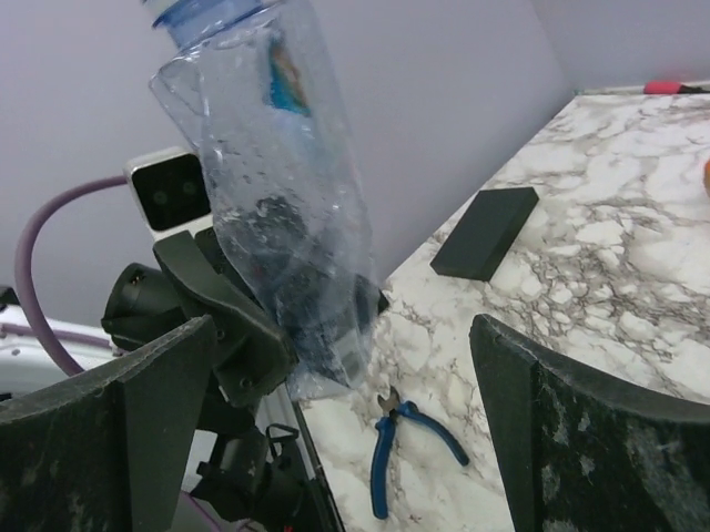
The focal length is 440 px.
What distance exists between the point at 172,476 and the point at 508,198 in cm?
61.6

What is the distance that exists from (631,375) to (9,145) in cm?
74.9

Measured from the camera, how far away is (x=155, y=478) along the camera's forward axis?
0.104 m

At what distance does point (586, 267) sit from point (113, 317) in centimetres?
48.5

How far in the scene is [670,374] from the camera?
37.3 cm

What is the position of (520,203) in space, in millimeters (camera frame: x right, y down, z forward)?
(232, -94, 620)

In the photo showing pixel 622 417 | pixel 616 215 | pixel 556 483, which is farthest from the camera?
pixel 616 215

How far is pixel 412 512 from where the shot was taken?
440 mm

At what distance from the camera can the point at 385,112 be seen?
71.1 cm

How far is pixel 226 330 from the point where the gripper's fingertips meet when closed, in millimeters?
76

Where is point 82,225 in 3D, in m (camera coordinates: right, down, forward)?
(-0.387, -0.061, 0.605)

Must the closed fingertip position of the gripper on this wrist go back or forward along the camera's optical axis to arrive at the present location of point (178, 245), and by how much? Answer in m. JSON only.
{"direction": "forward", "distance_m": 0.081}

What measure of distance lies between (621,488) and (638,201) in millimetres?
558

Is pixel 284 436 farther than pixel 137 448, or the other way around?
pixel 284 436

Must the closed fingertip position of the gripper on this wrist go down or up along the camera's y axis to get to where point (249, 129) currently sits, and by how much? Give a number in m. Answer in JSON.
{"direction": "up", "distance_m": 0.065}

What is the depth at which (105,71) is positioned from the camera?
55.3cm

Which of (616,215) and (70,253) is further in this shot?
(70,253)

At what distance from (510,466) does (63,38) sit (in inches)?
26.22

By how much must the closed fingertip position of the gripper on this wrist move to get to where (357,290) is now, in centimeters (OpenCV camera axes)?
(0.6, -1.1, 3.1)

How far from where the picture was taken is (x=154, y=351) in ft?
0.359

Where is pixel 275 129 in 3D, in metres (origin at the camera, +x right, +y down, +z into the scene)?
(-0.028, -0.047, 0.146)

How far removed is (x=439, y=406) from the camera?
0.506 m

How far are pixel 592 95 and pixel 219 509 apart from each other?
0.826 meters

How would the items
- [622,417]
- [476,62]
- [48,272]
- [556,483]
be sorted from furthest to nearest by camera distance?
[476,62] → [48,272] → [556,483] → [622,417]

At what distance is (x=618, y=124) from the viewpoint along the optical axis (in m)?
0.638

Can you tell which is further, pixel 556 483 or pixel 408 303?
pixel 408 303

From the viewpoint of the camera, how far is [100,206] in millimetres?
605
